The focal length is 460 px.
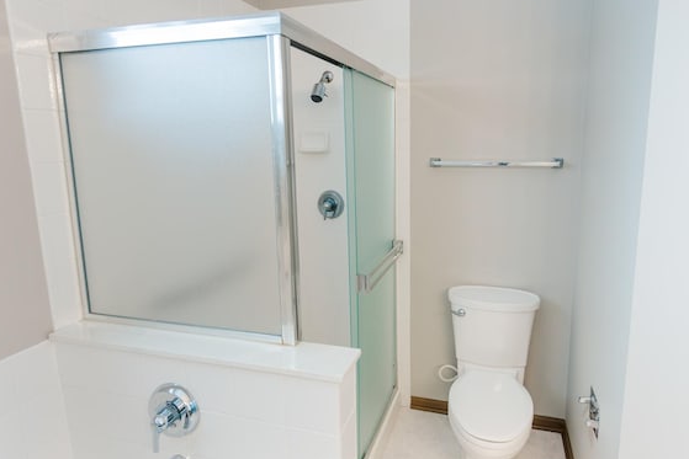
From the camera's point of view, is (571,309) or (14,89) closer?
(14,89)

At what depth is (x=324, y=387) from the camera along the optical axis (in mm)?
1231

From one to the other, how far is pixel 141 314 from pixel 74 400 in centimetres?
35

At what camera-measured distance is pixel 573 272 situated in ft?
7.29

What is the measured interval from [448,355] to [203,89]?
187 centimetres

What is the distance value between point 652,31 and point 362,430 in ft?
5.70

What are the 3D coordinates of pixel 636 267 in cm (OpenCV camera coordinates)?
(81, 11, 129)

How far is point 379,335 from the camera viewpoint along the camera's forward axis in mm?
2218

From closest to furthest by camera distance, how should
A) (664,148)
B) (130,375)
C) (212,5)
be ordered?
1. (664,148)
2. (130,375)
3. (212,5)

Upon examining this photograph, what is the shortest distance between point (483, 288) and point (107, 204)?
1726 mm

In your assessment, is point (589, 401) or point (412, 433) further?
point (412, 433)

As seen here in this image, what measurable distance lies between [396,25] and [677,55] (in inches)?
54.3

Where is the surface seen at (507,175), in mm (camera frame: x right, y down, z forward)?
(783, -261, 2230)

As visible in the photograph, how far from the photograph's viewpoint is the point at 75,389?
59.5 inches

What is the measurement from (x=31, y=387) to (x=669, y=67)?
2015 millimetres

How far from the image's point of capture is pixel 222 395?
135 cm

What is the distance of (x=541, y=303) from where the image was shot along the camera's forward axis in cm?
230

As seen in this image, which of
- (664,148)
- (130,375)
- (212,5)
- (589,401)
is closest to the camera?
(664,148)

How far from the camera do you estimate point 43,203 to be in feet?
4.71

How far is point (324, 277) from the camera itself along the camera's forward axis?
6.64 feet

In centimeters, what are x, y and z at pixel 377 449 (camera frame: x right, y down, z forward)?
(15, 102, 216)

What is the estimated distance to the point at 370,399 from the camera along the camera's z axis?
6.90 feet

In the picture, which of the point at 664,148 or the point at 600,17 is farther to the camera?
the point at 600,17
